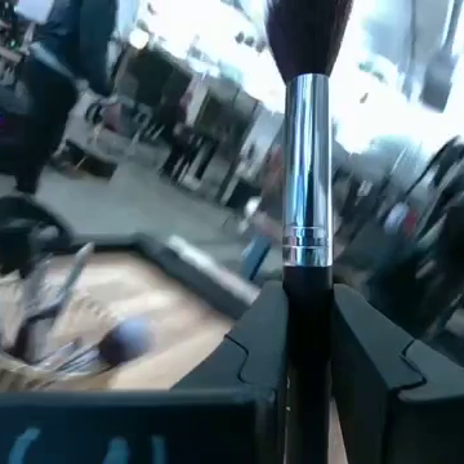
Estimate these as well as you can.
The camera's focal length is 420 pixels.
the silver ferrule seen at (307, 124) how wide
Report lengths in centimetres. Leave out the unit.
1
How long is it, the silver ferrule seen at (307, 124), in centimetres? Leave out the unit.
4
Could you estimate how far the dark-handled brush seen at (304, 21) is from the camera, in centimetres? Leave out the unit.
9
